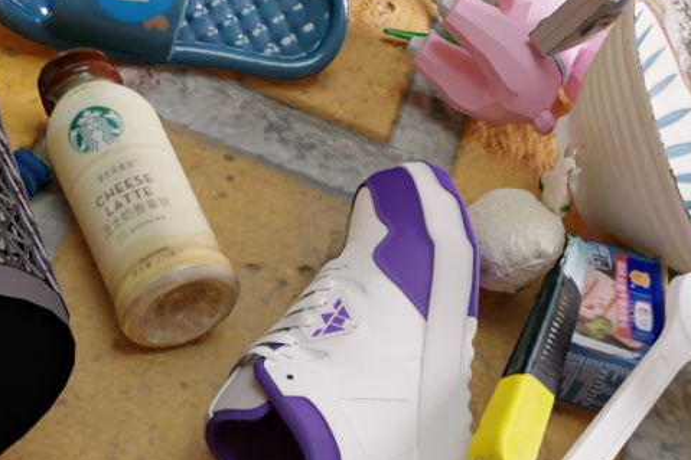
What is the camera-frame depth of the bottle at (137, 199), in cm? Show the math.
Edge pixels: (56, 54), (197, 340)
Actual size across the line of sight: about 15.3 cm
Apparent size = sqrt((197 - 56)^2 + (340 - 54)^2) = 319 px
Focal length: about 1320 px
Distance from the camera = focal length * actual size / apparent size = 1320 * 15.3 / 319 = 63.3 cm
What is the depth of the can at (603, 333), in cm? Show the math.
Edge pixels: (600, 242), (596, 410)
Actual size across the line of sight: about 8.9 cm
Apparent size = sqrt((600 - 596)^2 + (410 - 242)^2) = 168 px
Distance from the camera = focal length * actual size / apparent size = 1320 * 8.9 / 168 = 69.9 cm
